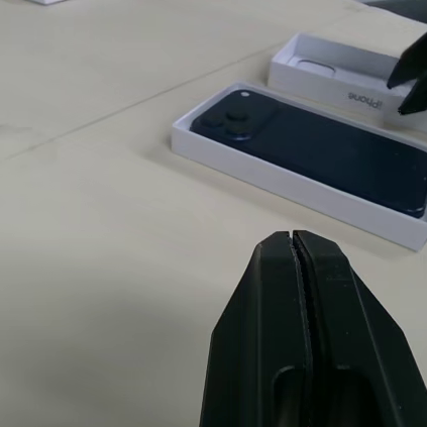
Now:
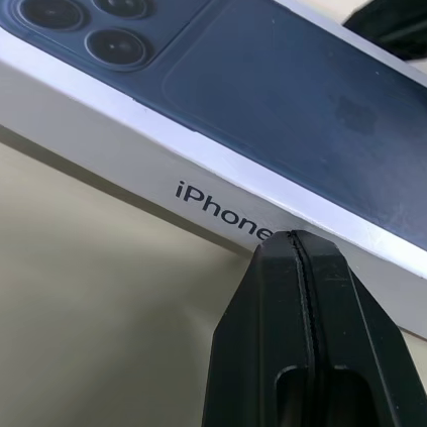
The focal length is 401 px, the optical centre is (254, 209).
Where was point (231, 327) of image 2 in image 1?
on the gripper
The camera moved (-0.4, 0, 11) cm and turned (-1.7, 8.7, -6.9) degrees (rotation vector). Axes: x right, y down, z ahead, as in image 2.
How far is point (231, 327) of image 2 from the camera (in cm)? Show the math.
Match in image 1: it moves with the camera, so can't triangulate
Estimated depth ≈ 6.4 cm
